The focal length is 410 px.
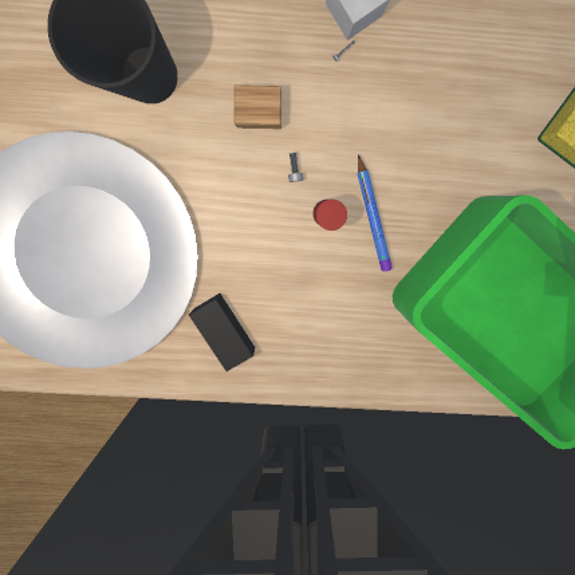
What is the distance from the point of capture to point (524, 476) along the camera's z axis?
843mm

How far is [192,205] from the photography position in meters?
0.426

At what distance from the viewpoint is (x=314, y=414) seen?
1035mm

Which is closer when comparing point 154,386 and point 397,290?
point 397,290

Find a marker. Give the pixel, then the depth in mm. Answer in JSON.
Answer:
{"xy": [373, 216], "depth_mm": 416}

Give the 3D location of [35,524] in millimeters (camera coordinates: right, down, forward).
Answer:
(-868, 814, 1491)

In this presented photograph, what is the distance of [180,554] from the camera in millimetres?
628

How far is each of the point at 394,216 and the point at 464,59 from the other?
170 mm

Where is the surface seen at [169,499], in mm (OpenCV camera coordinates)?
(-202, 362, 734)

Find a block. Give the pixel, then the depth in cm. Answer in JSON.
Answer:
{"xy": [258, 106], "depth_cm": 37.9}

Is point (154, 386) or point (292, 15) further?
point (154, 386)

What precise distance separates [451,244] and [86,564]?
0.649 metres

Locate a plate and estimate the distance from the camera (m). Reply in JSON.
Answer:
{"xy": [75, 249], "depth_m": 0.432}

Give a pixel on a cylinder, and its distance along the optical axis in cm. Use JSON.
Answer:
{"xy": [330, 215], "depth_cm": 37.8}

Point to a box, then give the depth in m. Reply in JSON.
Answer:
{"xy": [223, 331], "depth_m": 0.426}

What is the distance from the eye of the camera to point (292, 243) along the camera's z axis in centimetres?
43.4

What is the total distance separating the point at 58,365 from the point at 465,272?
45.7 cm

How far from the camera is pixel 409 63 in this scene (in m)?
0.395

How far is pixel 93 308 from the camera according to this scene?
445 millimetres

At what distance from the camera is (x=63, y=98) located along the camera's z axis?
1.324ft

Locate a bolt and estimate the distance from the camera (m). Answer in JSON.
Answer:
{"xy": [294, 169], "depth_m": 0.408}

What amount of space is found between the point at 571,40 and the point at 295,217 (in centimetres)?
32.9
